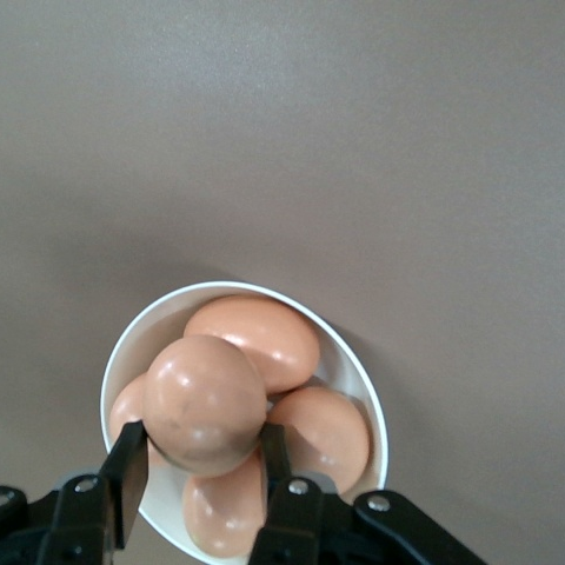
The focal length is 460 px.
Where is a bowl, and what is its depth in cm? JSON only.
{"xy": [158, 326], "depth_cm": 19.9}
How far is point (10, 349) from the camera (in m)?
0.274
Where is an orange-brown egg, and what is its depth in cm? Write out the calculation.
Location: (328, 432)
Edge pixels: (300, 389), (350, 487)
Span in pixels = sqrt((350 - 300)^2 + (487 - 389)^2) = 110 px
Real span: about 3.9 cm
Depth = focal length * real span / span in pixels = 460 * 3.9 / 110 = 16.3 cm
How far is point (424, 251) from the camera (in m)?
0.190
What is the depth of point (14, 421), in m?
0.280
